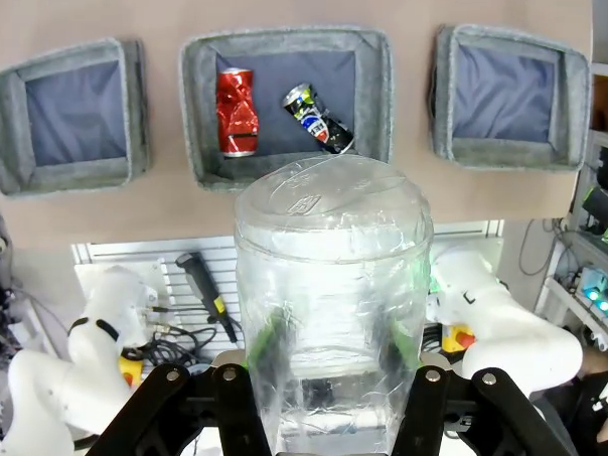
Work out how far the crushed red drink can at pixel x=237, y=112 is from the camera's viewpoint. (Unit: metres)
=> Judging by eye, the crushed red drink can at pixel x=237, y=112 is 0.497 metres from the camera.
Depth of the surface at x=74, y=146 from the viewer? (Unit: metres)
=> The camera's distance to the surface at x=74, y=146 comes out to 0.532 metres.
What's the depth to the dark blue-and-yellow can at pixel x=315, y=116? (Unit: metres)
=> The scene depth at the dark blue-and-yellow can at pixel x=315, y=116 is 0.505 metres.
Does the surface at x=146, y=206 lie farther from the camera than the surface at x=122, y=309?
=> no
